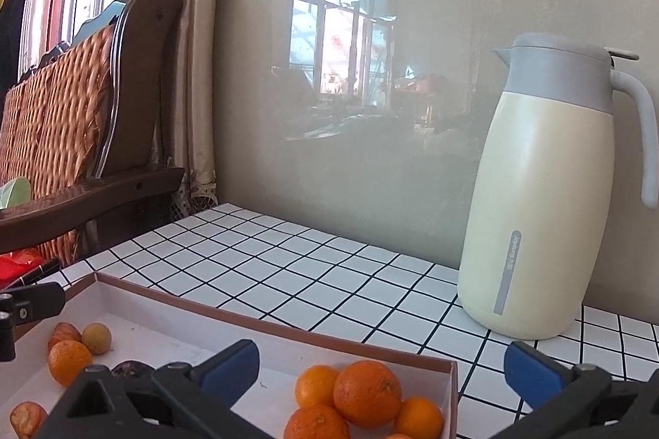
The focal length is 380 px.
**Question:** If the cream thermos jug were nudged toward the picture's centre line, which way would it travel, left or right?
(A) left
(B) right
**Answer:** (A) left

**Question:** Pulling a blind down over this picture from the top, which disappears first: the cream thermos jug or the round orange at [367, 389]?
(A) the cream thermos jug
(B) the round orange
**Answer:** (A) the cream thermos jug

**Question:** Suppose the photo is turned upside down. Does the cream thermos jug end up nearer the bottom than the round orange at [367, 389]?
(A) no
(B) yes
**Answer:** (B) yes

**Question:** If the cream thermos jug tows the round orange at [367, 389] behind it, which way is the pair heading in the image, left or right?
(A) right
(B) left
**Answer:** (A) right

